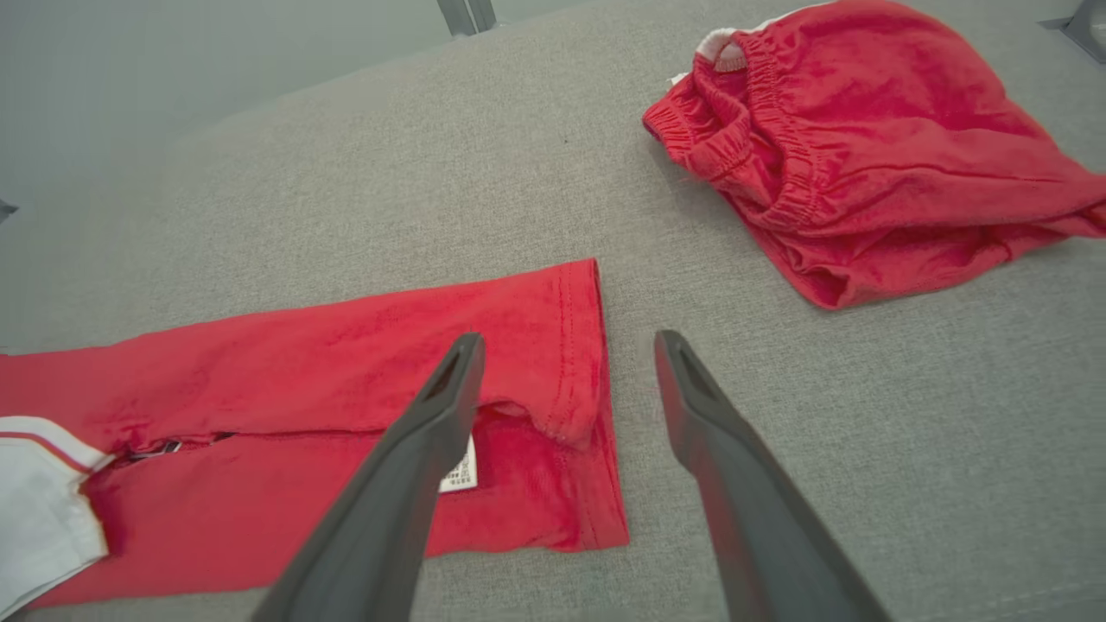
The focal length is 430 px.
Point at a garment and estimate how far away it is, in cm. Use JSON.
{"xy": [839, 115], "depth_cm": 22.4}
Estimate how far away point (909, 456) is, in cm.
17.1
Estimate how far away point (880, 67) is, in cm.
22.0
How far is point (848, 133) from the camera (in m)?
0.209
